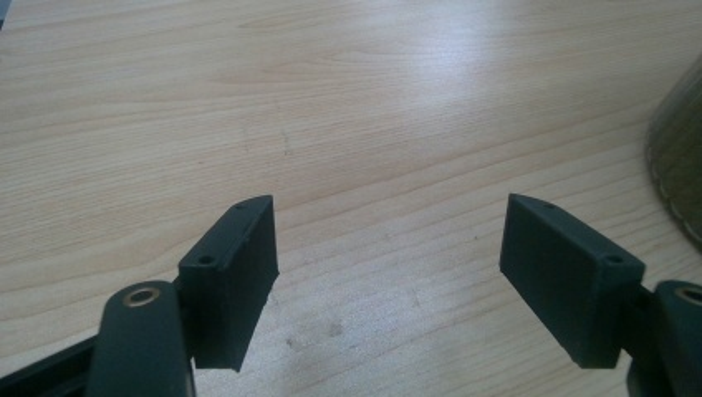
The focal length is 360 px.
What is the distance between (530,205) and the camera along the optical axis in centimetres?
9.2

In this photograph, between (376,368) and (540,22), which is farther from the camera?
(540,22)

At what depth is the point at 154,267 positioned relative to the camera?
157 millimetres

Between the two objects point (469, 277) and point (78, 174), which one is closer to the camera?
point (469, 277)

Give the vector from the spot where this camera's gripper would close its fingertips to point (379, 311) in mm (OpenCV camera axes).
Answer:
(2, 39, 33)

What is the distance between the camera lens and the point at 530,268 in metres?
0.09

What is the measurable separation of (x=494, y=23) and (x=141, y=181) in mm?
250

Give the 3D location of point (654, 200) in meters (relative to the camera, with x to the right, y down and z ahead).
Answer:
(0.150, 0.001, 0.176)

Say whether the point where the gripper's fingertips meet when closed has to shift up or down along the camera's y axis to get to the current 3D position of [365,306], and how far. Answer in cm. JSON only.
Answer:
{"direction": "down", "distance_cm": 3.7}

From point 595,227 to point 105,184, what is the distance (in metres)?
0.24

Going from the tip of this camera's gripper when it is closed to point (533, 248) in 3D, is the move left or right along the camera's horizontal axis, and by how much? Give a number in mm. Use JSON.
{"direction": "right", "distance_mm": 35}

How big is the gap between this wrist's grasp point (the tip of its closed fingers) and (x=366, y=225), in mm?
55

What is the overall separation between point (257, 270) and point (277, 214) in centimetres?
8.6

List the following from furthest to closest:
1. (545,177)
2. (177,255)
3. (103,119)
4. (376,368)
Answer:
(103,119)
(545,177)
(177,255)
(376,368)

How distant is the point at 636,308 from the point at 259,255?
0.259 feet

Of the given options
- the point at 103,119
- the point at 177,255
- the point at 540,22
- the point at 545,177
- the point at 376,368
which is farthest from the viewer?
the point at 540,22

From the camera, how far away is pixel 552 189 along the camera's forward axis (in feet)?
0.59

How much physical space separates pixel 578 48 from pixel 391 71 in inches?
5.13

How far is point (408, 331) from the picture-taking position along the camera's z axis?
0.14m

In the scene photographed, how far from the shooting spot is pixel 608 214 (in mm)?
172

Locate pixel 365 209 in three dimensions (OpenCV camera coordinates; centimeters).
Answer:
(0.6, 0.5, 17.3)

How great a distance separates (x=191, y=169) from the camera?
186mm

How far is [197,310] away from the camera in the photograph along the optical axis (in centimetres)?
6.9

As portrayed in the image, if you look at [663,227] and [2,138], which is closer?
[663,227]

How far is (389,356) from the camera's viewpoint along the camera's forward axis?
0.14m

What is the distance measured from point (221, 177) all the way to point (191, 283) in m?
0.12

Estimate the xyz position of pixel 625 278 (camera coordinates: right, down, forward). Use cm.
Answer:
(5.2, 1.5, 6.7)
